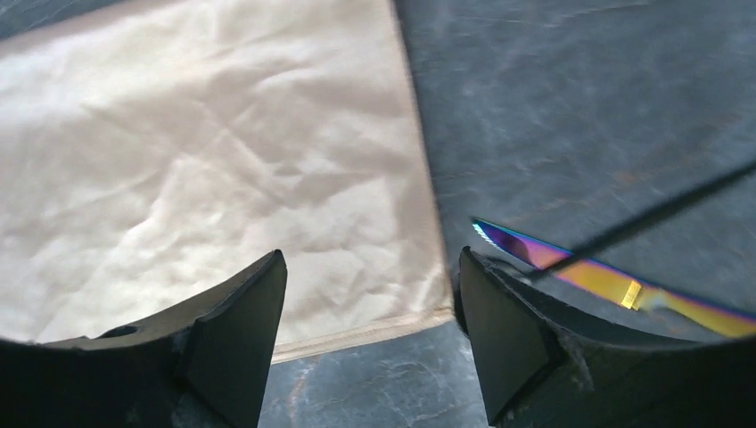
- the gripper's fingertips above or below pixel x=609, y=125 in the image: below
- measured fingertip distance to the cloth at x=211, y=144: 0.16 m
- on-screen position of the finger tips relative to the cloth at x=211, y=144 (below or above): below
